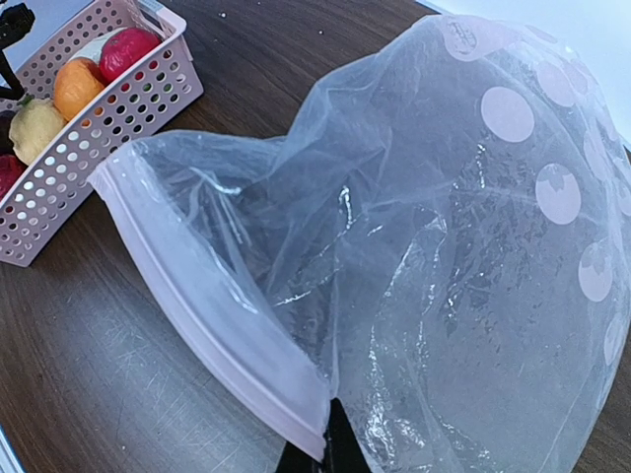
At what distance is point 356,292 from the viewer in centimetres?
22.8

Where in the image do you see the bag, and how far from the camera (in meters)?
[444,246], 0.234 meters

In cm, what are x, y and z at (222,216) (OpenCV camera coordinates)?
(-7.3, -1.4, 24.1)

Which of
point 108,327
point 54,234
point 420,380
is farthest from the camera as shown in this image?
point 54,234

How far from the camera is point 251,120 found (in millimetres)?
284

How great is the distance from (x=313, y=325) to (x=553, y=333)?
184mm

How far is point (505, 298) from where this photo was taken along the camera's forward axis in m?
0.218

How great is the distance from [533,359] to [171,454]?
0.281 m

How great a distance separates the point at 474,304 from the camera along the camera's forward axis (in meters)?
0.218

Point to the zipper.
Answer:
[207,325]

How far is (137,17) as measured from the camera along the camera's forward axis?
0.983 ft

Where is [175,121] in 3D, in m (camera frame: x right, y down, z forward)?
(-0.142, -0.110, 0.293)

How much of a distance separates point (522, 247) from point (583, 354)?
0.103 meters

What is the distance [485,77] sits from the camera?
283 millimetres

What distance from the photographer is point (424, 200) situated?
249mm

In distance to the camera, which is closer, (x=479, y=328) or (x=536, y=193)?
(x=479, y=328)

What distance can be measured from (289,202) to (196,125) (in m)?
0.126

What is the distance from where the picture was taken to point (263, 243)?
0.240 m

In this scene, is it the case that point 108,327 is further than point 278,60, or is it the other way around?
point 278,60
